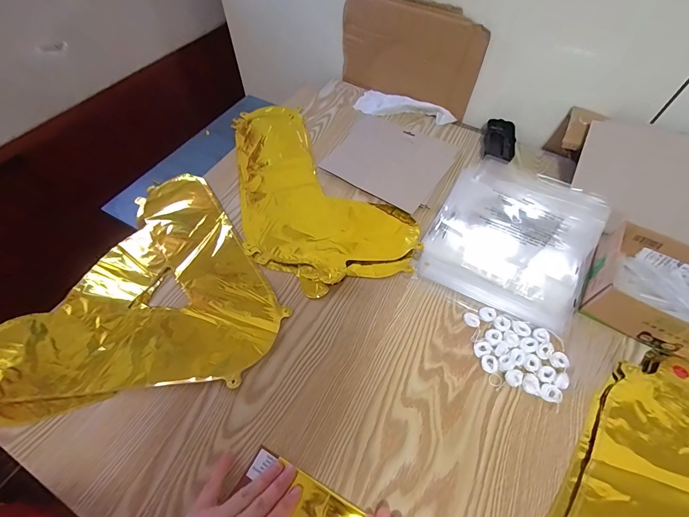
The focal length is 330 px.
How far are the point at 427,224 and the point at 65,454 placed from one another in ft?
1.780

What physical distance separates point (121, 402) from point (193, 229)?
0.252m

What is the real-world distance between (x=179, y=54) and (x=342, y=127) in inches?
22.27

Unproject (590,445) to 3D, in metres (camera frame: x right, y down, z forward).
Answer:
(0.272, 0.207, 0.366)

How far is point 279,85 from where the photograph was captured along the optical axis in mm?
1218

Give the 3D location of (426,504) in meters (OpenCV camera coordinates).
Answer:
(0.083, 0.250, 0.335)

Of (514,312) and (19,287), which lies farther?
(19,287)

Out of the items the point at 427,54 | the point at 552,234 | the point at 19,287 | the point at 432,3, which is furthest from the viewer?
the point at 19,287

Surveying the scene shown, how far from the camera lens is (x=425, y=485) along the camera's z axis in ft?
1.129

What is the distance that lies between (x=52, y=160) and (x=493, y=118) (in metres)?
0.937

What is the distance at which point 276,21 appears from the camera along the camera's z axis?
3.570ft

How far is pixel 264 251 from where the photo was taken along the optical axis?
50.0 cm

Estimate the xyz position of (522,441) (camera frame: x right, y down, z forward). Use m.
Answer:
(0.199, 0.204, 0.369)

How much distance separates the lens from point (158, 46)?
38.44 inches

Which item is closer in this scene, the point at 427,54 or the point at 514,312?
the point at 514,312

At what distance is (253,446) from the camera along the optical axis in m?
0.360

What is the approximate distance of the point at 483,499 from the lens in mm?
339

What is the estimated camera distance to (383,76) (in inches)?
28.65

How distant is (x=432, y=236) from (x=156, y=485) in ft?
1.486

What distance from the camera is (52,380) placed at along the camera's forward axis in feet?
1.283

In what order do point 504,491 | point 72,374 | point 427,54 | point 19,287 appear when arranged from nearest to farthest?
point 504,491 < point 72,374 < point 427,54 < point 19,287

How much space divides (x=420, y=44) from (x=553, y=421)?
2.134ft
